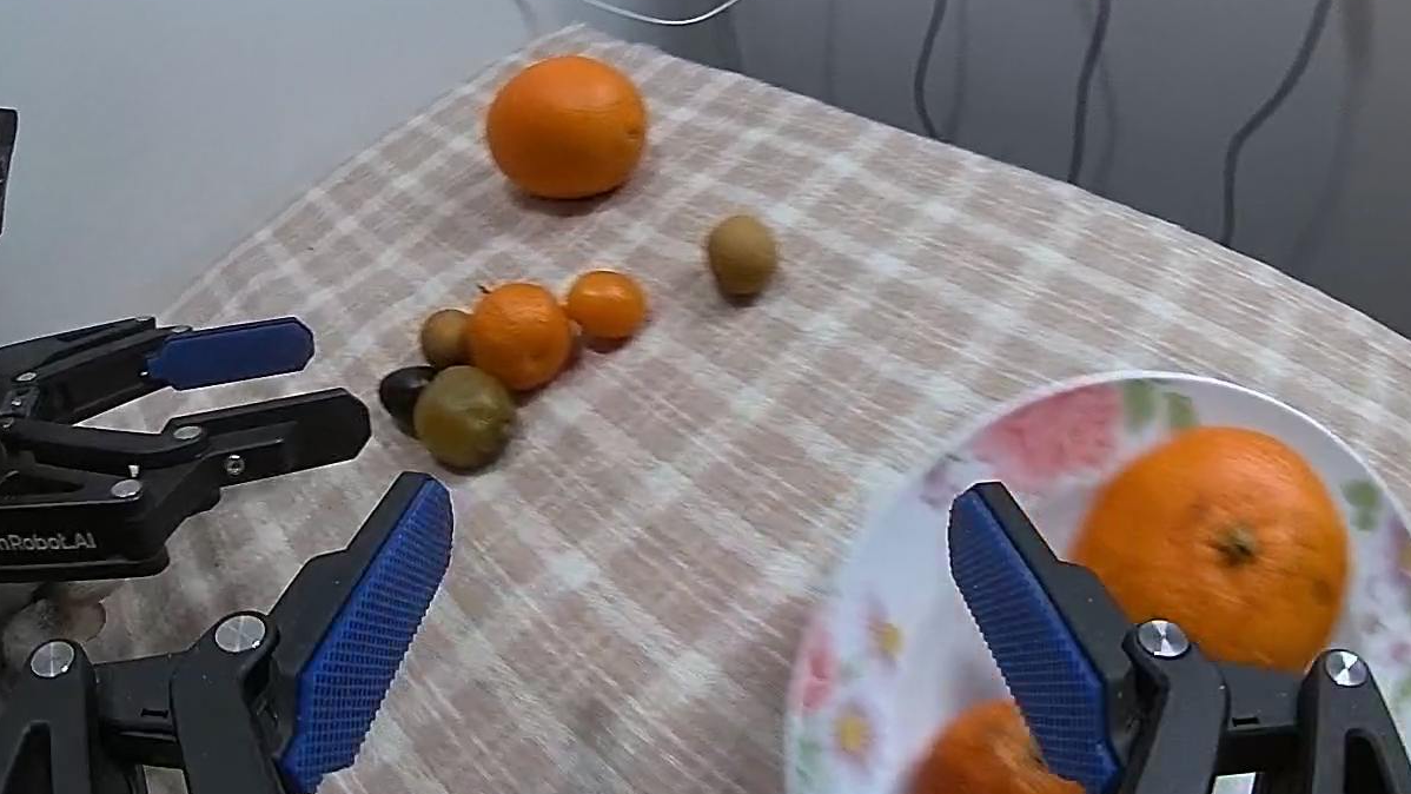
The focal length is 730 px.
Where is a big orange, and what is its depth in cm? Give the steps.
Pixel: (562, 120)
Edge pixels: (566, 57), (566, 199)
Apparent size = 199 - 57 = 142 px
Physical size ≈ 6.3 cm
Depth = focal length · physical size / apparent size = 730 · 6.3 / 142 = 32.4 cm
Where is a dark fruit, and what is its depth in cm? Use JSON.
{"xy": [398, 391], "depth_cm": 24.2}
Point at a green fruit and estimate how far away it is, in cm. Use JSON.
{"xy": [464, 412], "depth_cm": 22.5}
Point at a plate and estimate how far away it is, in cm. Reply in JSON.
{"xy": [889, 657], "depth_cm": 14.8}
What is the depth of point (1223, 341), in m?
0.210
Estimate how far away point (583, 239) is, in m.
0.310
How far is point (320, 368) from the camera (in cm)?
27.9
